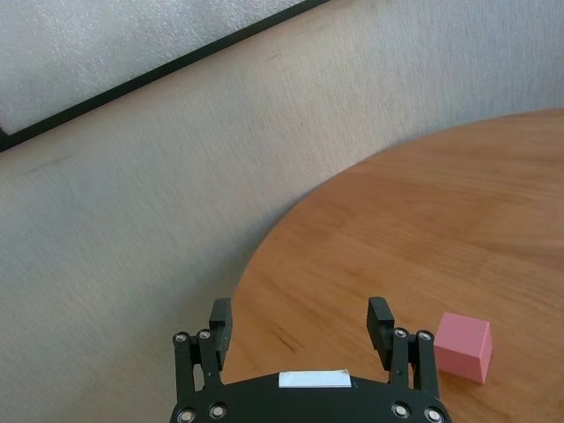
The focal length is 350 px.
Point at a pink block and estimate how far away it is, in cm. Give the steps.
Location: (463, 346)
Opposite edges: (456, 376), (469, 317)
Span in pixels = sqrt((469 - 456)^2 + (376 - 317)^2) = 60 px
Actual span ≈ 4.3 cm
Distance from the camera = focal length * actual span / span in pixels = 350 * 4.3 / 60 = 25.1 cm
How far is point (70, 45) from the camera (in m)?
0.37
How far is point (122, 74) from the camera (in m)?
0.39
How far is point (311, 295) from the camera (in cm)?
36.7
